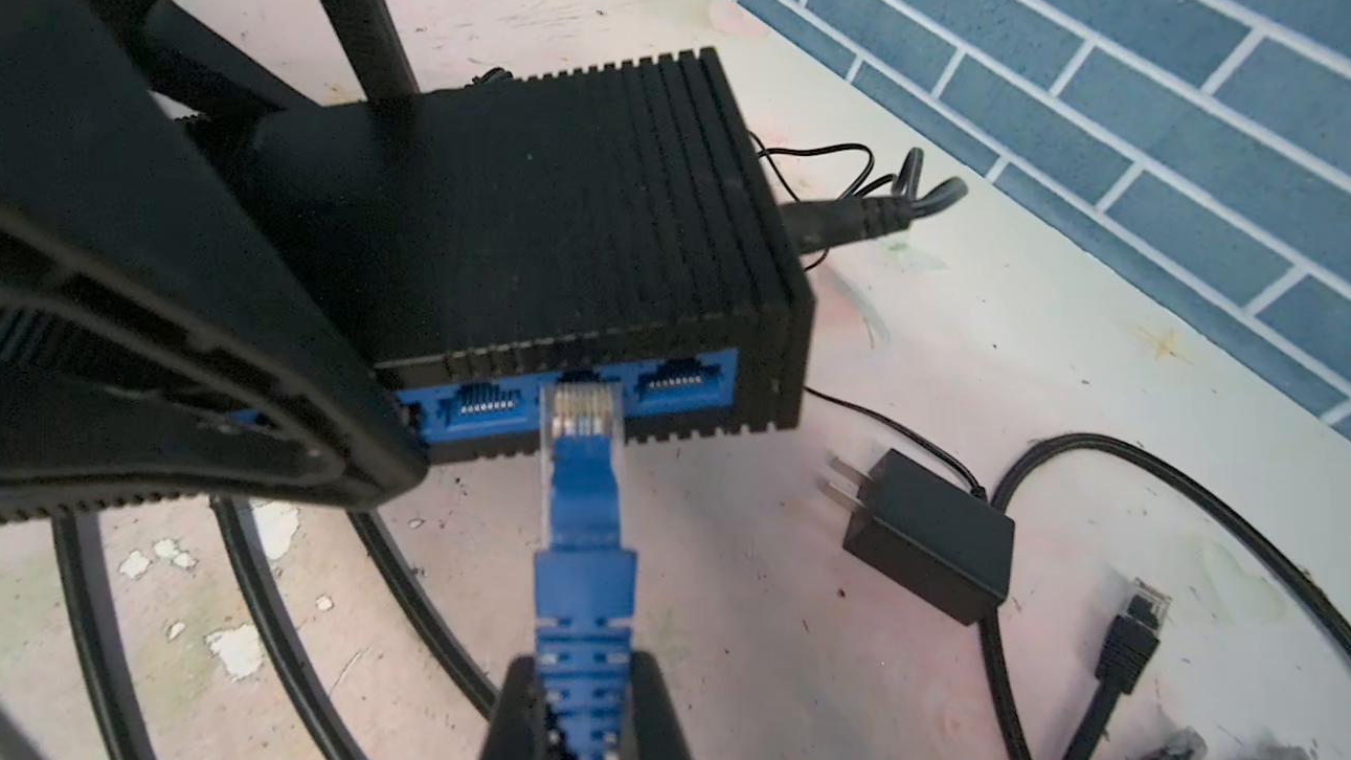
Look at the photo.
- To lose sight of the black charger as quickly as possible by panning, which way should the camera go, left or right? Format: JSON
- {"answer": "left"}
- If the centre marker had to be moved to sit on the black charger, should the marker go right or left? Format: JSON
- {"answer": "right"}
